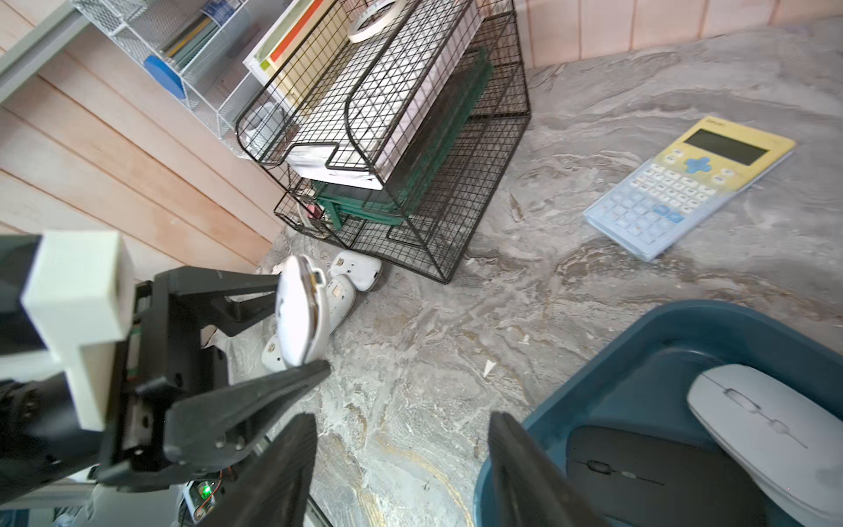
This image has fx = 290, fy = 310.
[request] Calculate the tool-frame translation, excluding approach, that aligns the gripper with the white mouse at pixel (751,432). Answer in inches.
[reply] Right 9.2 in, down 3.9 in
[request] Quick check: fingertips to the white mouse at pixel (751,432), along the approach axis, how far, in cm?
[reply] 6.9 cm
